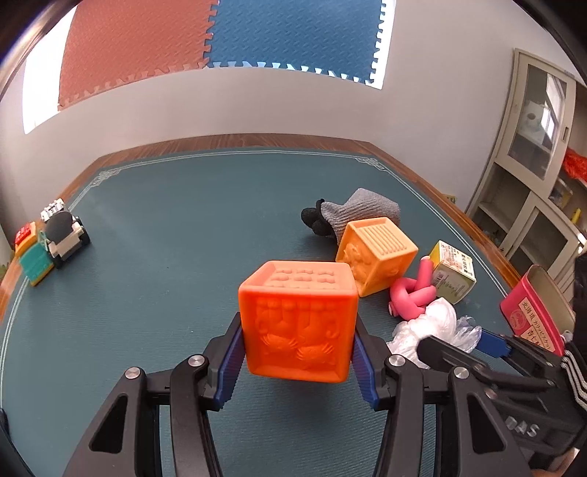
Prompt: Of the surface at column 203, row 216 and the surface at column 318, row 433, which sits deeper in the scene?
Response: the surface at column 203, row 216

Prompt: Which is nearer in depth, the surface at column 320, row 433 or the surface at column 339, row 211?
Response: the surface at column 320, row 433

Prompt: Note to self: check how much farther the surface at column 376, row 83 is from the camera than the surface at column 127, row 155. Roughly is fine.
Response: around 13 cm

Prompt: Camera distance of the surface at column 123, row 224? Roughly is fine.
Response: around 25 cm

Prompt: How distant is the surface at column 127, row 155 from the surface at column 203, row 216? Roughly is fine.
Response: around 46 cm

